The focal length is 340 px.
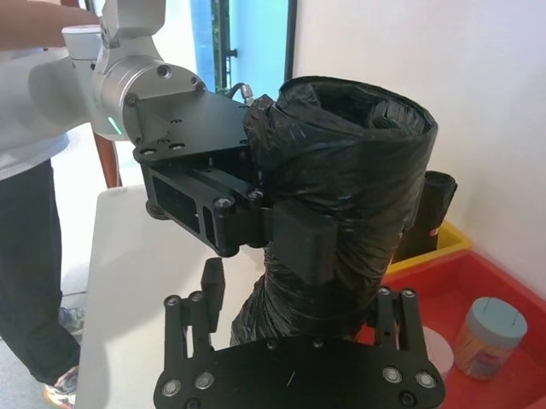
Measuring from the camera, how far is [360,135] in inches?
3.28

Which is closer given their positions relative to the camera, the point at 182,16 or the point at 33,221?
the point at 33,221

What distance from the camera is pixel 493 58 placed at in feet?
1.292

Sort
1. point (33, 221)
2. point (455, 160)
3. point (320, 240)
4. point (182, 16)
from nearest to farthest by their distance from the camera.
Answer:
point (320, 240), point (455, 160), point (33, 221), point (182, 16)

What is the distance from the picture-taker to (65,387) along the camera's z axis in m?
1.007

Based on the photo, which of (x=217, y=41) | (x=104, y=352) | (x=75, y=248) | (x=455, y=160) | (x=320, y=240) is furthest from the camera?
(x=75, y=248)

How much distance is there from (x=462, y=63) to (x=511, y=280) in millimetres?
280

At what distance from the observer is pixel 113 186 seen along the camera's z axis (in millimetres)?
827

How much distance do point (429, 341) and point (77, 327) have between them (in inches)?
52.76

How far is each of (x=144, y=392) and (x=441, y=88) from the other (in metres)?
0.534

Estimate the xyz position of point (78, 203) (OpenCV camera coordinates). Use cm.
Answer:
(-120.9, -0.4, 205.5)

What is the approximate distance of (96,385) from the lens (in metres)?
0.354

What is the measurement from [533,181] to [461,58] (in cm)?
18.1

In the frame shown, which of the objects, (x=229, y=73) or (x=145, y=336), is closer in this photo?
(x=145, y=336)

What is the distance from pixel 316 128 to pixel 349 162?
0.48 inches

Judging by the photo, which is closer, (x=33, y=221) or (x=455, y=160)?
(x=455, y=160)

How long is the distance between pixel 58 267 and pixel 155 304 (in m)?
0.780

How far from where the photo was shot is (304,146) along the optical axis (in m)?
0.091

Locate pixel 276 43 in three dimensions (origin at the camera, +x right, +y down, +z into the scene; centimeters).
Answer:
(0.7, -50.8, 105.7)

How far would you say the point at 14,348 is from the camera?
924 mm

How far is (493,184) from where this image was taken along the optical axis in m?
0.423

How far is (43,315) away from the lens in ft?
3.089

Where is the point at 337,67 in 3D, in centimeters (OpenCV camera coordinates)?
(13.5, -29.3, 71.7)
